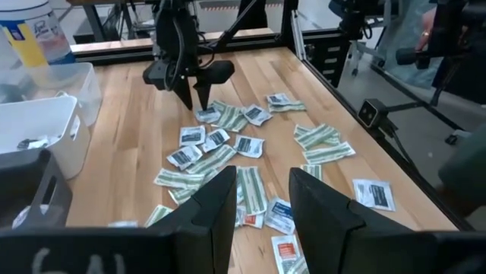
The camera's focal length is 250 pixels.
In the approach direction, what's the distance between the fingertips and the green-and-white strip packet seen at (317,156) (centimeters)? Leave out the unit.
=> 31.0
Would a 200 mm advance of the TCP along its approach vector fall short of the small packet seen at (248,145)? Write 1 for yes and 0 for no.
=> 1
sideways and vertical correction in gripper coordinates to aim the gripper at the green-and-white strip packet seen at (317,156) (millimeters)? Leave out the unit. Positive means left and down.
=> (-120, 125)
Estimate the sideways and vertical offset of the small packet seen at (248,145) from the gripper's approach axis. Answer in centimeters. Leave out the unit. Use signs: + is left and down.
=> (0.4, 11.4)
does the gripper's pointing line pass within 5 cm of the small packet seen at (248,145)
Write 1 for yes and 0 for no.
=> 0
